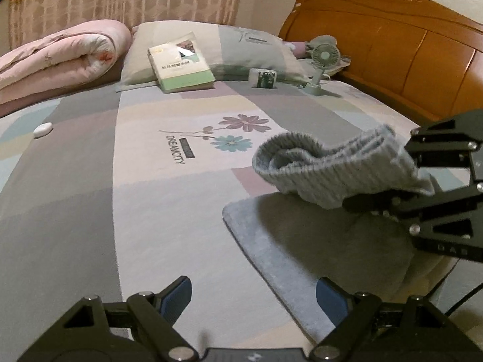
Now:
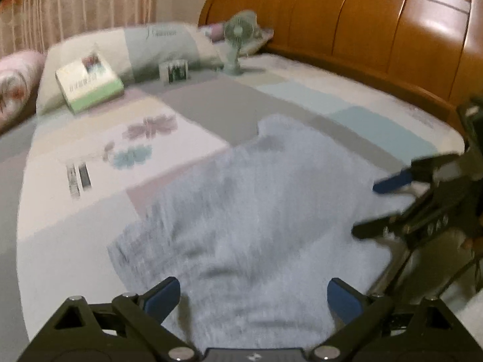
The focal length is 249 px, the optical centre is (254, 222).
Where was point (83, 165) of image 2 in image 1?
[184, 139]
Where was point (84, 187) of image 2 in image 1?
[188, 158]
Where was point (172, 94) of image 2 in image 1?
[262, 98]
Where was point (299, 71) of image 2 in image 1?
[370, 104]
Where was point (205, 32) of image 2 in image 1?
[289, 47]
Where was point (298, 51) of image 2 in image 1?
[371, 84]
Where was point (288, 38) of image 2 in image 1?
[363, 70]
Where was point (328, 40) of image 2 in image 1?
[400, 80]
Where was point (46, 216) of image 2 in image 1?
[147, 171]
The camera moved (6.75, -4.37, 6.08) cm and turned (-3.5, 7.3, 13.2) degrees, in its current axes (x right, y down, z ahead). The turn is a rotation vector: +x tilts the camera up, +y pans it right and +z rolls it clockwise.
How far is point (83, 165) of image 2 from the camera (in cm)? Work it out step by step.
Same point in image 1: (184, 139)
Lens distortion: too large to triangulate
Depth ≈ 33.0 cm
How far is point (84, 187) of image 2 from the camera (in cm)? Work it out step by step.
Same point in image 1: (188, 158)
Lens distortion: too large to triangulate
Depth ≈ 29.0 cm
